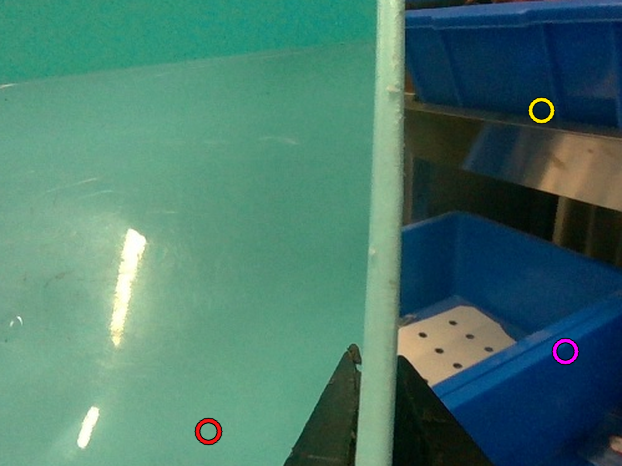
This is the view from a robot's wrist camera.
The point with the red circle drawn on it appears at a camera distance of 15 cm.
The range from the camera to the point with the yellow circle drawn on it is 57 cm.
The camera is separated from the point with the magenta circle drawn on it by 52 cm.
